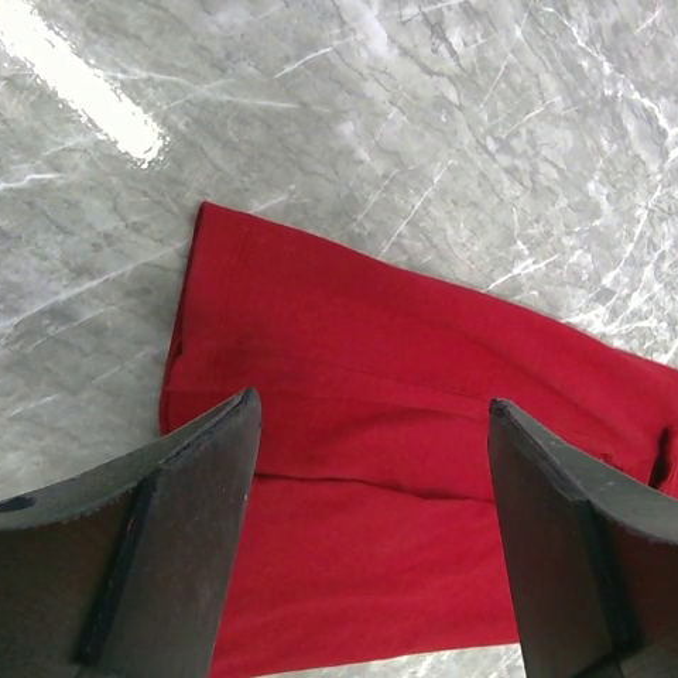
Along the gripper's pointing direction, how far is the fingertip plane from the red cloth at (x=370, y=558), in cm?
Answer:
4 cm or so.
How far do I need to slide sideways to line up with the red cloth, in cm?
Answer:
1 cm to the left or so.
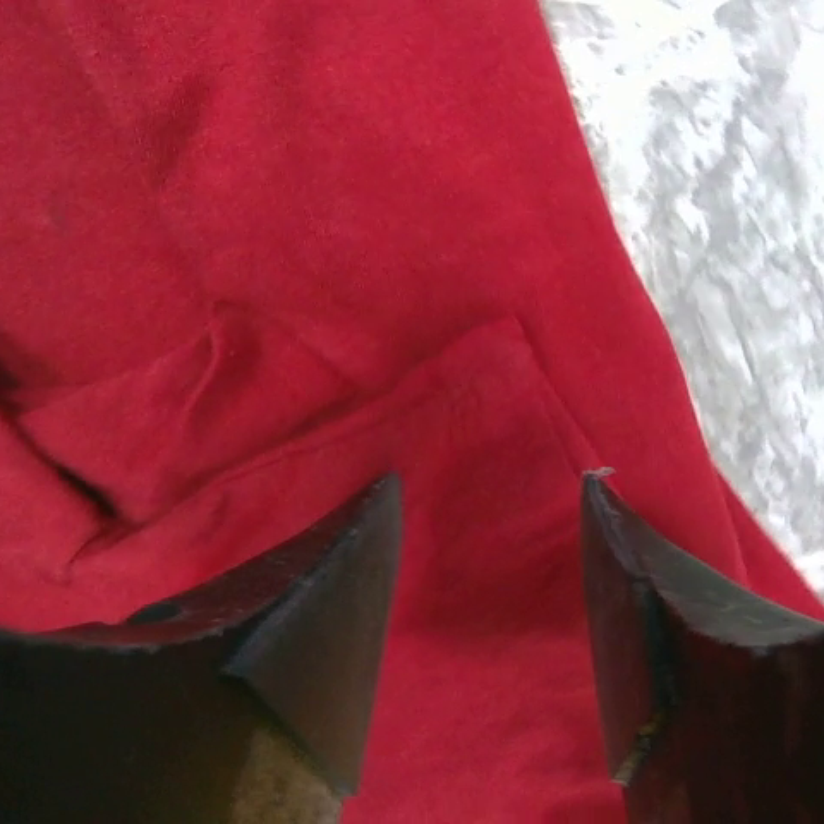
Along the gripper's pointing direction, how far is the fingertip plane from the red cloth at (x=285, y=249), in cm?
Answer:
4 cm or so.
How far do I need to slide sideways to line up with the red cloth, in cm?
Answer:
4 cm to the left or so.
